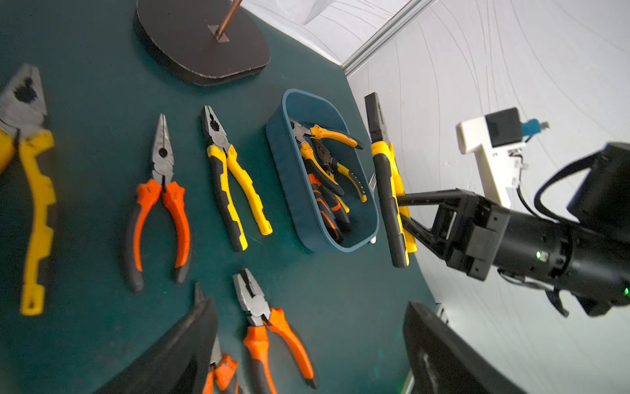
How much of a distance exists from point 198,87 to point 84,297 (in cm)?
24.5

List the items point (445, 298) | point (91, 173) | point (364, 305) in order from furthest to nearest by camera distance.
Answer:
point (445, 298) → point (364, 305) → point (91, 173)

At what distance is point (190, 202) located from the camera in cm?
24.1

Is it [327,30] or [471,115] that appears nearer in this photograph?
[471,115]

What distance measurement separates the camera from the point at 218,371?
19.5 centimetres

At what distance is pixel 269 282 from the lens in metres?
0.276

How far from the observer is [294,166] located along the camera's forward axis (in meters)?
0.309

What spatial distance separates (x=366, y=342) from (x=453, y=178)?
0.443 meters

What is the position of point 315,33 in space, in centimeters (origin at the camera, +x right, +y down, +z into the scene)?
(1.1, -38.2, 57.6)

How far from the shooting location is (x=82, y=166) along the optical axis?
0.188 m

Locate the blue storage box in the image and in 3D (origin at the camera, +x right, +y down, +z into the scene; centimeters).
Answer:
(290, 178), at (-3.0, -1.7, 31.9)

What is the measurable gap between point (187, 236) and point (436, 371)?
0.212m

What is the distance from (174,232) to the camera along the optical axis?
8.69 inches

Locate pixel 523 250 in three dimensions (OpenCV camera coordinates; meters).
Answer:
(0.190, 0.050, 0.197)

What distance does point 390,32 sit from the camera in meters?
0.632

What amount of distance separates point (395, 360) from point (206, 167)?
43.8 cm

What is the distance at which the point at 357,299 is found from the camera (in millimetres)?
380

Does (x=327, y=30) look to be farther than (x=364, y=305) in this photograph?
Yes
